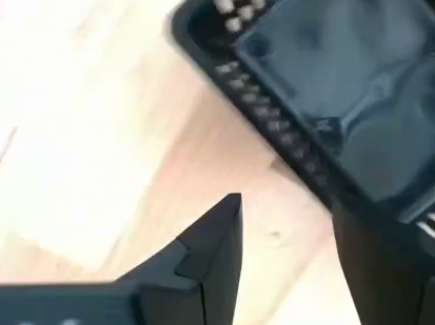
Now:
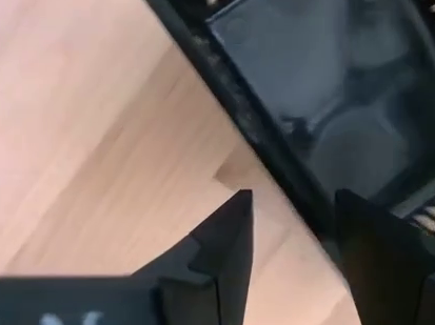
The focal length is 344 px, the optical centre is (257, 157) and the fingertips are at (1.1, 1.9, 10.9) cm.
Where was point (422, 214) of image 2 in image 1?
out of view
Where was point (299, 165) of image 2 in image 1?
[331, 161]
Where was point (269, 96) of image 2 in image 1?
[302, 99]
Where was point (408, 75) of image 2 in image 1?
[430, 64]
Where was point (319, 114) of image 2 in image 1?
[352, 110]
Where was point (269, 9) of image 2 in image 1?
[289, 25]
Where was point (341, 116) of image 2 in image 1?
[371, 110]
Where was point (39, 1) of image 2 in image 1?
[118, 36]
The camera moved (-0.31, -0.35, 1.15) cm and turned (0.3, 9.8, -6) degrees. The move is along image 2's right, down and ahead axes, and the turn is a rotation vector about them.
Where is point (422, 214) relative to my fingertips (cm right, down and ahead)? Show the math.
Same point in image 1: out of view, so can't triangulate
Depth by eye ≈ 16.5 cm
Right of the camera = (x - centre x) * depth / focal length = (422 - 257) * 16.5 / 344 = 7.9 cm
Down from the camera = (y - centre y) * depth / focal length = (214 - 157) * 16.5 / 344 = 2.7 cm
From the fingertips = (right, down, depth) - fingertips = (7.9, 2.7, 16.5) - (1.1, 1.9, 10.9) = (6.8, 0.8, 5.6) cm
Between the fingers? no
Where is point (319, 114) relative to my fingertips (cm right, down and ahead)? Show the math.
Same point in image 1: (352, 110)
Lens distortion: too large to triangulate
Depth by eye ≈ 15.1 cm
Right of the camera = (x - centre x) * depth / focal length = (319 - 257) * 15.1 / 344 = 2.7 cm
Down from the camera = (y - centre y) * depth / focal length = (114 - 157) * 15.1 / 344 = -1.9 cm
From the fingertips = (right, down, depth) - fingertips = (2.7, -1.9, 15.1) - (1.1, 1.9, 10.9) = (1.6, -3.8, 4.2) cm
Between the fingers? no
